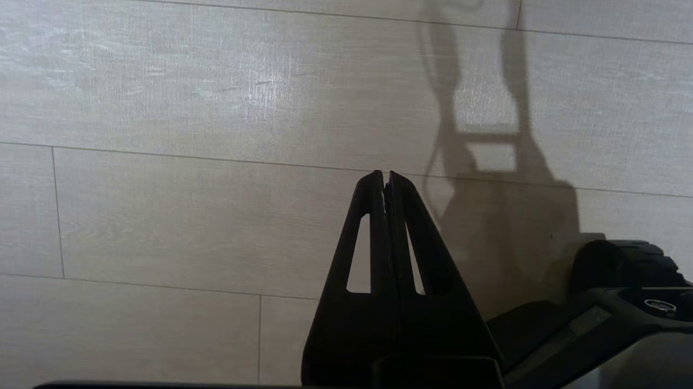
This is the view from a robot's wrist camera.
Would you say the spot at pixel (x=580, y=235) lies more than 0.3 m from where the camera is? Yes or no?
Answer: yes
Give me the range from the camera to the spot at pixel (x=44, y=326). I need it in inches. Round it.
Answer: 23 in
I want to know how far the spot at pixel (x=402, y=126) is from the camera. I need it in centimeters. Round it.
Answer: 50 cm
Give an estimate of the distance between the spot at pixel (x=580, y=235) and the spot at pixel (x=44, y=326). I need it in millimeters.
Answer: 823 mm
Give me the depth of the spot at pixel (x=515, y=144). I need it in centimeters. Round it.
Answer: 50 cm
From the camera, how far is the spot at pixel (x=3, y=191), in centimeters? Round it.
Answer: 53 cm
